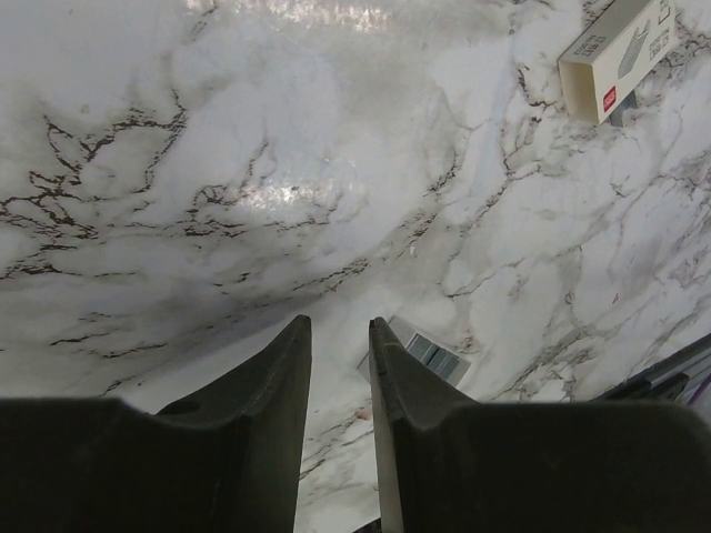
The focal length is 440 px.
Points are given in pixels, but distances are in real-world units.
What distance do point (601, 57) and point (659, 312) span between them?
30.1 centimetres

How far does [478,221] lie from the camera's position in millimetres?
194

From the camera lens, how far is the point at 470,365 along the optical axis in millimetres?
240

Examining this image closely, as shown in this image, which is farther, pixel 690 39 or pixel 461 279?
pixel 690 39

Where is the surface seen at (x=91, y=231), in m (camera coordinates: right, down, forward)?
(-0.068, -0.010, 0.111)

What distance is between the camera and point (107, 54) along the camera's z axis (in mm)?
97

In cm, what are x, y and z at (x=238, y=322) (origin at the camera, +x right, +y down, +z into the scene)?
(-4.1, 1.7, 14.7)

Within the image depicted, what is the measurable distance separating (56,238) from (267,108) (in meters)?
0.064

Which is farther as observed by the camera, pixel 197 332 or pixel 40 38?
pixel 197 332

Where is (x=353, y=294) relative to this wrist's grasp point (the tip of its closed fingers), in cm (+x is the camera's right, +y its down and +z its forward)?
(0.5, -1.0, 2.1)

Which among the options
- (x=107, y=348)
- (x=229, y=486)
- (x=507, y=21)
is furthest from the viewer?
(x=507, y=21)

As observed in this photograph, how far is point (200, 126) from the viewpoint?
11.5 centimetres

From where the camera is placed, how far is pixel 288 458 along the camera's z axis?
0.103 m

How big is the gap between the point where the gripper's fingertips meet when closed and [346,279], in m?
0.022

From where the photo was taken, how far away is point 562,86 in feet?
0.618

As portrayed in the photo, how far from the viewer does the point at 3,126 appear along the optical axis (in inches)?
3.66

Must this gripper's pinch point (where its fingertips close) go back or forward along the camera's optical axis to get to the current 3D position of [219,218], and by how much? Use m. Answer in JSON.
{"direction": "back", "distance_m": 0.021}

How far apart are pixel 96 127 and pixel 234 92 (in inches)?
1.38

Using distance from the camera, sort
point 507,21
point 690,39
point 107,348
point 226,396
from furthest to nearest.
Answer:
1. point 690,39
2. point 507,21
3. point 107,348
4. point 226,396

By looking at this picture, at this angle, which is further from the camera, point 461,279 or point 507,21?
point 461,279

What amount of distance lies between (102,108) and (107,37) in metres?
0.015

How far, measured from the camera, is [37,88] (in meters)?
0.093

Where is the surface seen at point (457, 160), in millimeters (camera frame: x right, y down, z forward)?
(39, -44, 171)

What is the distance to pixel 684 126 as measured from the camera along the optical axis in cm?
26.4

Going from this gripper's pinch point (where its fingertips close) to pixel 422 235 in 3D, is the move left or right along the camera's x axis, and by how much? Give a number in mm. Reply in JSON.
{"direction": "right", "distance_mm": 33}

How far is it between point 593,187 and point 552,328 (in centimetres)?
9.3

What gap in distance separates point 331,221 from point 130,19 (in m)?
0.079
